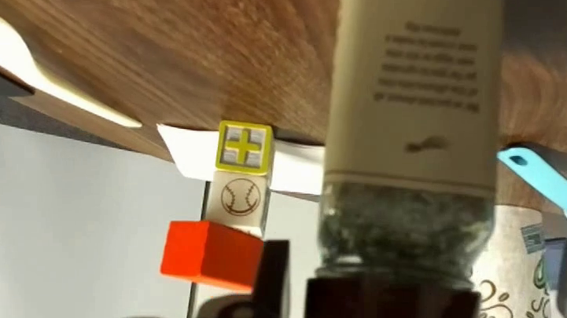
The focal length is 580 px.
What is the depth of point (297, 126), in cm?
32.9
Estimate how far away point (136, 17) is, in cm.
22.1
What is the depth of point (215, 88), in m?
0.28
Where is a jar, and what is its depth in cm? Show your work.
Position in the image: (413, 122)
Endpoints: (331, 97), (497, 112)
Apparent size = √((497 − 331)² + (112 − 97)²) = 167 px
True size ≈ 4.0 cm
Distance from the camera = focal length × true size ÷ apparent size = 580 × 4.0 ÷ 167 = 13.9 cm
